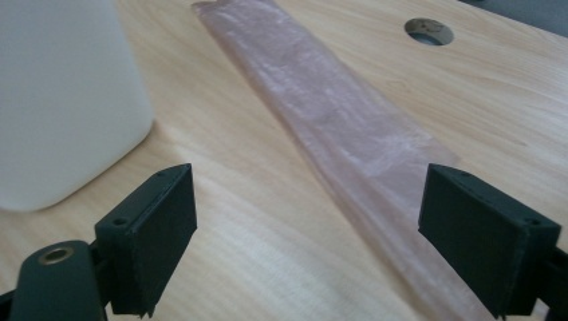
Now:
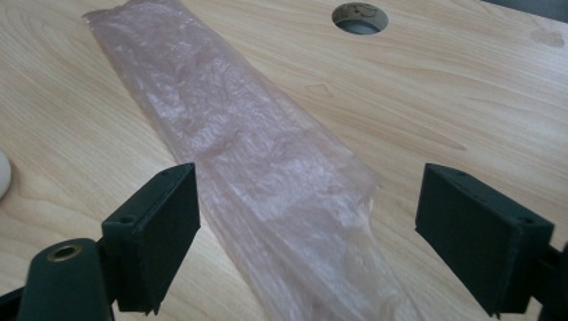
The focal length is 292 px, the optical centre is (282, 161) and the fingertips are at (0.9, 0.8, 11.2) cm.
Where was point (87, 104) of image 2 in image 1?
[203, 75]
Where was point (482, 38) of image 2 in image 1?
[538, 58]
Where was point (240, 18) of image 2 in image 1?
[327, 20]
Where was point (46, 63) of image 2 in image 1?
[165, 40]
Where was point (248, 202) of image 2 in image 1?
[355, 161]
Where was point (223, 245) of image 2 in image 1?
[331, 195]
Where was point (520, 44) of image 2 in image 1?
out of view
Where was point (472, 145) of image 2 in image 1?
[532, 142]
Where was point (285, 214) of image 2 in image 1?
[385, 173]
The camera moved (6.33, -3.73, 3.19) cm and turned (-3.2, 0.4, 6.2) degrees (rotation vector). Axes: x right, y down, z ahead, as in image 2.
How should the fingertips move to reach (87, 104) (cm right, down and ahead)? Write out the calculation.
Match in image 1: (203, 75)
Lens distortion: small
With the camera's turn undone = (203, 75) rotated by (3.2, -0.4, -6.2) degrees = (190, 66)
Shift in x = 190 - 87 = 103 px
Pixels from centre = 190 - 282 = -92 px
Depth = (focal length * move right - pixels from centre * move ahead) / shift = (292 * 6.33 - (-92) * 3.19) / 103 = (1848.36 - (-293.48)) / 103 = 2141.84 / 103 = 20.8 cm
Right of the camera: about -14.1 cm
Down from the camera: about -4.1 cm
Offset = (right, down, depth) - fingertips = (-14.1, -4.1, 20.8) - (0.9, 0.8, 11.2) = (-15.0, -4.9, 9.6) cm
Would closing now pinch that exact spot? no
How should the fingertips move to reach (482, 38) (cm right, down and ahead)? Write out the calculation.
Match in image 1: (538, 58)
Lens distortion: small
With the camera's turn undone = (538, 58) rotated by (3.2, -0.4, -6.2) degrees = (527, 12)
Shift in x = 527 - 482 = 45 px
Pixels from centre = 527 - 282 = 245 px
Depth = (focal length * move right - pixels from centre * move ahead) / shift = (292 * 6.33 - 245 * 3.19) / 45 = (1848.36 - 781.55) / 45 = 1066.81 / 45 = 23.7 cm
Right of the camera: about 16.4 cm
Down from the camera: about -10.2 cm
Offset = (right, down, depth) - fingertips = (16.4, -10.2, 23.7) - (0.9, 0.8, 11.2) = (15.5, -11.0, 12.5) cm
Would closing now pinch that exact spot? no
